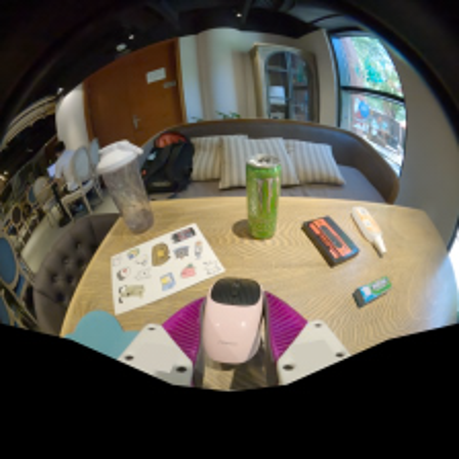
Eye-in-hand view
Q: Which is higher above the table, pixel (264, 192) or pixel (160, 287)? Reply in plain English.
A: Of pixel (264, 192) and pixel (160, 287), pixel (264, 192) is higher.
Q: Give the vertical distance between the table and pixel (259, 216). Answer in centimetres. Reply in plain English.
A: Relative to the table, the height of pixel (259, 216) is 5.7 centimeters.
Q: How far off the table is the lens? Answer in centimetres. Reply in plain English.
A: The camera is 25.2 centimeters above the table.
